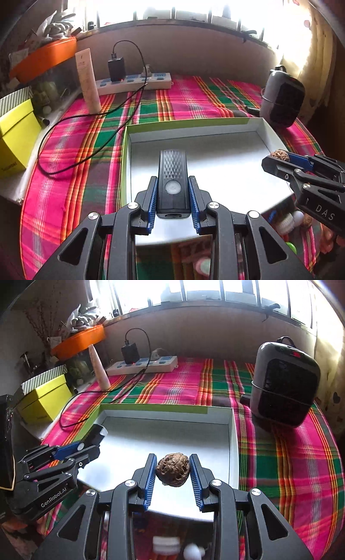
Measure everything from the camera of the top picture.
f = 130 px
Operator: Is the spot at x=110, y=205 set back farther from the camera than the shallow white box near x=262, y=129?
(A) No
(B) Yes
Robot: (A) No
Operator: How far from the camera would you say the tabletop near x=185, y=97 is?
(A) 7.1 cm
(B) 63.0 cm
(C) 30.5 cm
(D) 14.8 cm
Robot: (C) 30.5 cm
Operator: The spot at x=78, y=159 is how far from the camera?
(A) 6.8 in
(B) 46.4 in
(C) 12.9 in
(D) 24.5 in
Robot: (A) 6.8 in
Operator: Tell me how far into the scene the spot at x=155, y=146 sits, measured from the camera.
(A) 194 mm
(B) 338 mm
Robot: (A) 194 mm
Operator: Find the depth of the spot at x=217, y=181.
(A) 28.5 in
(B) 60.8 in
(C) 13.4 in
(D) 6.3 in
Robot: (D) 6.3 in
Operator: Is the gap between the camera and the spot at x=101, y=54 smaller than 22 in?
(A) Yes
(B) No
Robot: (A) Yes
